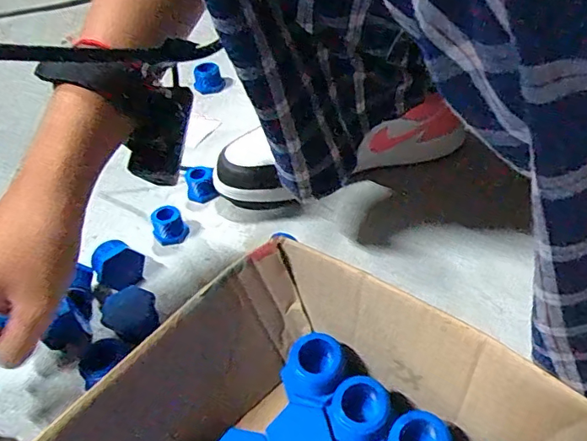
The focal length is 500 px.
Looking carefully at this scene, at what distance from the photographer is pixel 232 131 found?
0.61 metres

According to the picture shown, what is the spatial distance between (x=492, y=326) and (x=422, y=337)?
0.409ft

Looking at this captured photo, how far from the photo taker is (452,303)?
0.38 meters

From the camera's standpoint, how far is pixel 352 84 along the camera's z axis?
37.2 cm

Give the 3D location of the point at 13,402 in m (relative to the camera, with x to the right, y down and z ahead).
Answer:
(-0.192, 0.126, 0.364)

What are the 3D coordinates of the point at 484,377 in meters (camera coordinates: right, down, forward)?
(0.099, 0.081, 0.253)

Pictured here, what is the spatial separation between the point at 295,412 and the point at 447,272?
178 mm

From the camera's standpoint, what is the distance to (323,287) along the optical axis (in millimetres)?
301

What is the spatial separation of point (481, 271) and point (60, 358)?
1.091 ft

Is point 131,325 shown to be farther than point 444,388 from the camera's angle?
Yes

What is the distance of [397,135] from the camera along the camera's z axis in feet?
1.52

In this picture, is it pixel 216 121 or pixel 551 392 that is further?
pixel 216 121

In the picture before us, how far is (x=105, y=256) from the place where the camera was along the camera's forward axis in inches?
16.41

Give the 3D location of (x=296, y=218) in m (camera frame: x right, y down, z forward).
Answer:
(0.003, -0.002, 0.459)

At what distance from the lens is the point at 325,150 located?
0.35m

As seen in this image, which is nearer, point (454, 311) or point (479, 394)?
point (479, 394)

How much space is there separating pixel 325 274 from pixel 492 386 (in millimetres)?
108

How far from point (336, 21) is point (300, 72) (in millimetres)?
53

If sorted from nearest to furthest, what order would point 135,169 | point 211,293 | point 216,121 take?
point 211,293
point 135,169
point 216,121

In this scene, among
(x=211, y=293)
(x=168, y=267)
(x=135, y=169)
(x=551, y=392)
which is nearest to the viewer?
(x=551, y=392)

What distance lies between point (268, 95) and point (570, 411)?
8.79 inches

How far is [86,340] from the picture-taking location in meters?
0.40

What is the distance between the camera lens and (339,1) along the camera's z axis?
0.25 metres
